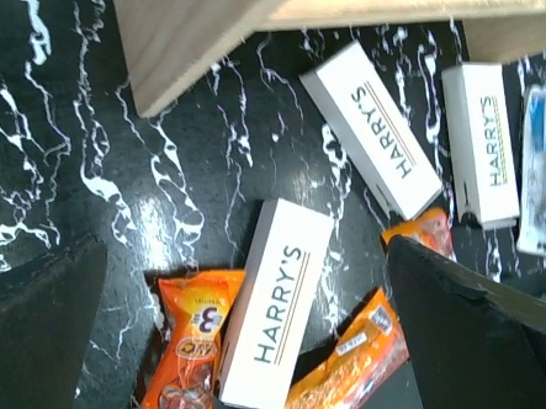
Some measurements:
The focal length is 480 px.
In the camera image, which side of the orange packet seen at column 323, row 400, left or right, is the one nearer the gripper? left
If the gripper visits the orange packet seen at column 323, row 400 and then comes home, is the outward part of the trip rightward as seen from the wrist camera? yes
